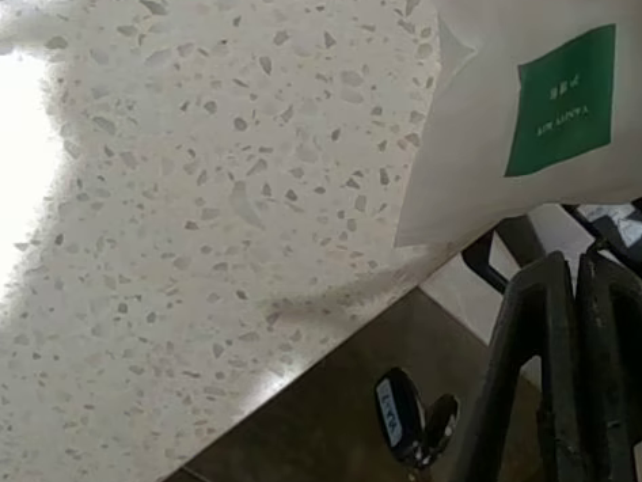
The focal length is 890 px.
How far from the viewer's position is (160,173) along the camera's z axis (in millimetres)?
227

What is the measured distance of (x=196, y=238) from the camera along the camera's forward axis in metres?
0.24

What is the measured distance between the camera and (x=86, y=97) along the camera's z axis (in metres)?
0.22

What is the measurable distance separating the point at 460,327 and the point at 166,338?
1120 mm

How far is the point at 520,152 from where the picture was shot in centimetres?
18.8

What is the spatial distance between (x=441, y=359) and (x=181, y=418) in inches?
39.28

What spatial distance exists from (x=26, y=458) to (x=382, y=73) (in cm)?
16.6

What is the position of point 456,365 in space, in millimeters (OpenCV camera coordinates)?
(199, 180, 1260)

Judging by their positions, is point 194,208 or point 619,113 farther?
point 194,208

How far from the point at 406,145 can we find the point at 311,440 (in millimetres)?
750

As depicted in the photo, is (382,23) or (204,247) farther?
(204,247)

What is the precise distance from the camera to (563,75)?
181 mm

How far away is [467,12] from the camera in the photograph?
0.17 meters

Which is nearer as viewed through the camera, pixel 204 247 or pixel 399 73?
pixel 399 73

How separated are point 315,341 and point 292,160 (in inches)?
2.25

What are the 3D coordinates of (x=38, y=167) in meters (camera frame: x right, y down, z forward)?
(-0.065, -0.017, 0.228)

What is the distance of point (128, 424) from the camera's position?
0.901ft

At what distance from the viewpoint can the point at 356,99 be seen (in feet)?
0.69

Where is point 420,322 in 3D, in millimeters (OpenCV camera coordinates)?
(144, 115, 1248)

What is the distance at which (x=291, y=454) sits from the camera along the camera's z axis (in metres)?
0.89
